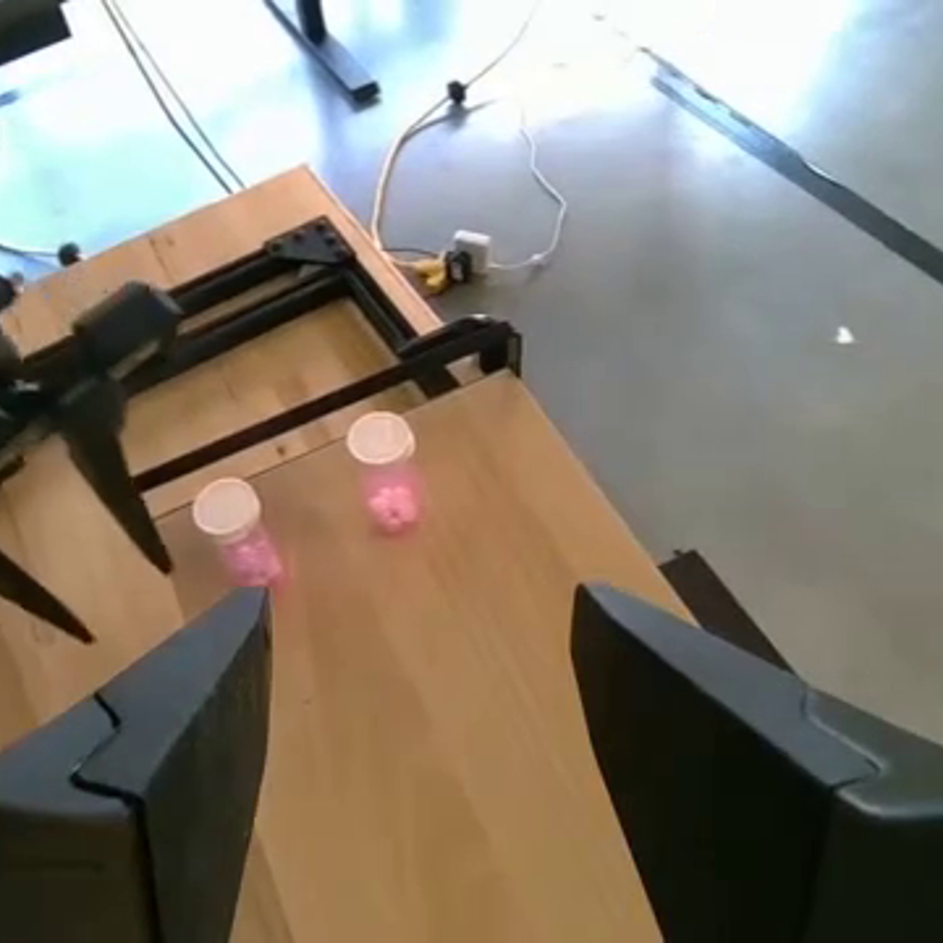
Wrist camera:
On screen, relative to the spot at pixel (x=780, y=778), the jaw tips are higher.
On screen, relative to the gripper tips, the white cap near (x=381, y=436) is higher.
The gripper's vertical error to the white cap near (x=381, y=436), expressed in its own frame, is 5.3 cm down.
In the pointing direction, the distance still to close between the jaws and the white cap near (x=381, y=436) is 23.7 cm.
